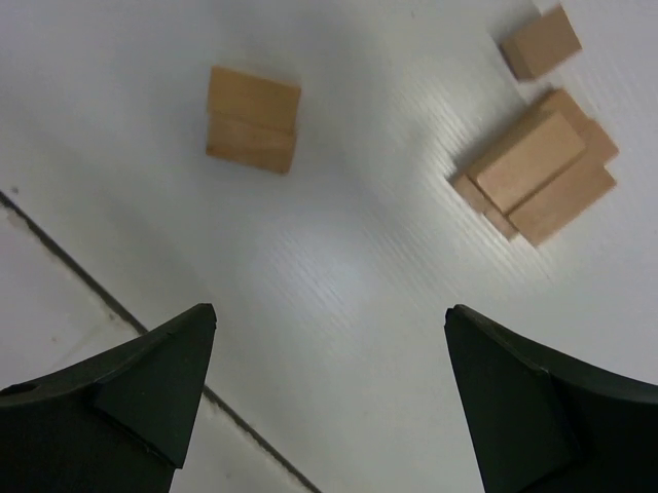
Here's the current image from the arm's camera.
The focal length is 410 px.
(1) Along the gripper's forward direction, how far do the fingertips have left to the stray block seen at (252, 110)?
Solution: 129 mm.
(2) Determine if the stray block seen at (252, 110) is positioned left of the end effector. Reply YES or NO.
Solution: YES.
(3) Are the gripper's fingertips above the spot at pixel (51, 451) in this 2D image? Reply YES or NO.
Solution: YES.
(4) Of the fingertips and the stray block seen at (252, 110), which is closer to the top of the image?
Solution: The stray block seen at (252, 110).
